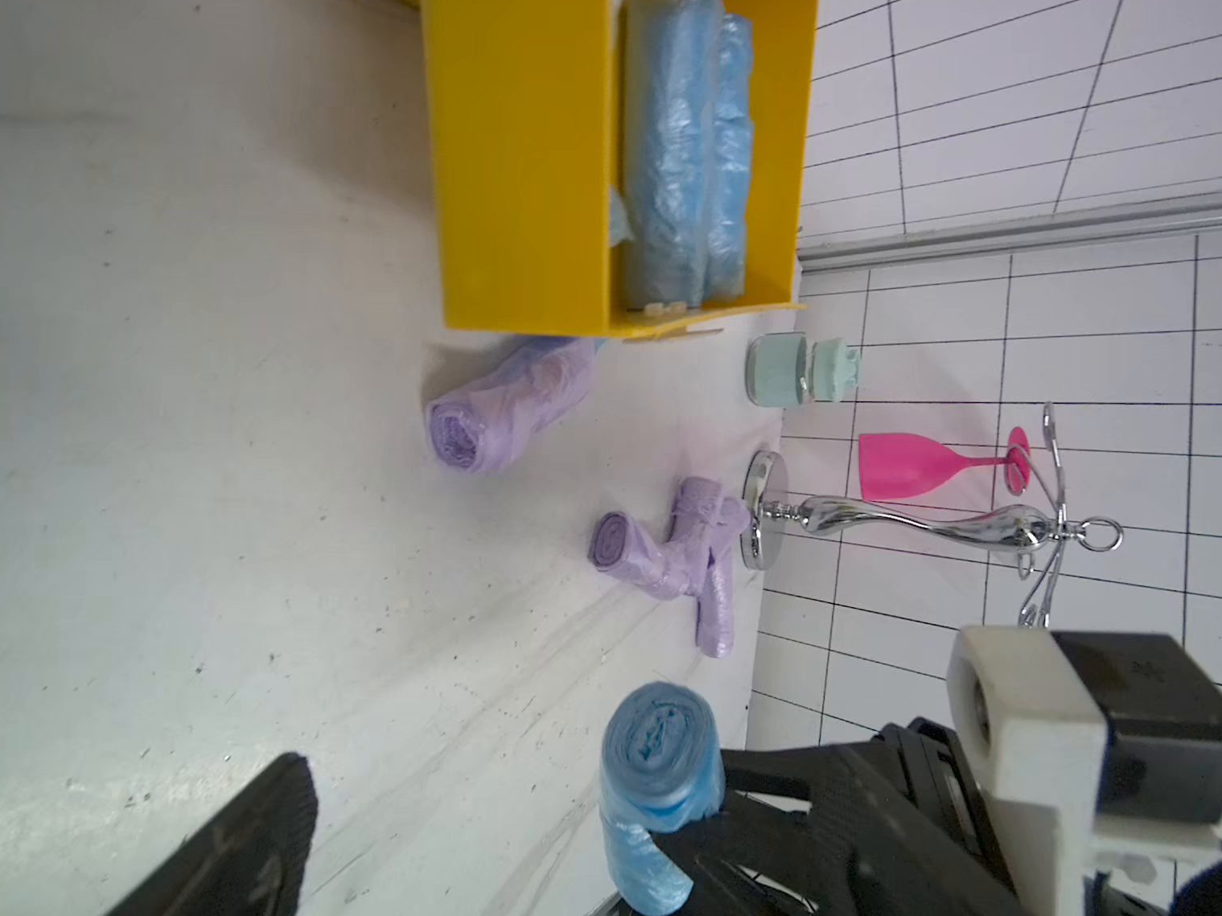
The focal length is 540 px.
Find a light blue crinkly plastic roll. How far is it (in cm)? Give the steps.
Position in the image: (660, 760)
Opposite edges: (601, 798), (722, 800)
Span in the image = sqrt((722 - 601)^2 + (800 - 798)^2) = 121 px
True span: about 3.8 cm
Depth = focal length * true span / span in the image = 540 * 3.8 / 121 = 17.0 cm
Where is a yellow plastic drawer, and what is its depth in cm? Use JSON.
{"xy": [520, 60], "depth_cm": 12.8}
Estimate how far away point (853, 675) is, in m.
0.722
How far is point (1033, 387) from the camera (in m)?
0.670
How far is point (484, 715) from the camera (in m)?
0.301
